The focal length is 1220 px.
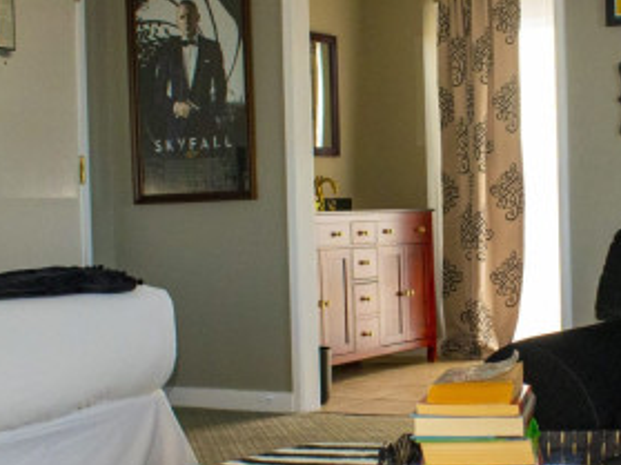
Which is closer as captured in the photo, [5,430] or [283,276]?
[5,430]

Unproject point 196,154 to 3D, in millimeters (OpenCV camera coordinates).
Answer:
(-527, -370, 5956)

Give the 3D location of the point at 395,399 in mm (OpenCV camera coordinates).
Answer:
(411, 807, 5875)

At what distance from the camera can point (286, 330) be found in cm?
568

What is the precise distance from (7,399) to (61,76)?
10.9 feet

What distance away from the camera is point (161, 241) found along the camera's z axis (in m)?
6.07

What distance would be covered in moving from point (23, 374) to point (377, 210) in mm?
5077

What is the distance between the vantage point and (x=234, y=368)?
5.85 metres

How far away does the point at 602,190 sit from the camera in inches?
190

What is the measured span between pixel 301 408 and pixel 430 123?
2990 mm

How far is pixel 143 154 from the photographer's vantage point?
20.1 feet

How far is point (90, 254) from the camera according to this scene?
20.1ft

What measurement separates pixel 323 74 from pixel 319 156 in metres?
0.53

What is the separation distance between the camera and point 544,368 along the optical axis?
259 centimetres

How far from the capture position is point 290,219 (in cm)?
565

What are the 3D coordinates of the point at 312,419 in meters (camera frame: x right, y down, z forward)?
(0.02, 0.82, 5.37)

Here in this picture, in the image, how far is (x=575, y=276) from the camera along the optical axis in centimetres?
488

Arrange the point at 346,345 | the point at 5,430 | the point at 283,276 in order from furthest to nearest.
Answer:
the point at 346,345 > the point at 283,276 > the point at 5,430

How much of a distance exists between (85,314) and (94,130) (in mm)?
3133

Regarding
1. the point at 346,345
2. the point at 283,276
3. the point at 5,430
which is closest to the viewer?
the point at 5,430

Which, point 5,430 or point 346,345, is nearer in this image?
point 5,430

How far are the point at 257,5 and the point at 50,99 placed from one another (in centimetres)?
106

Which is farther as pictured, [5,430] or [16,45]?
[16,45]
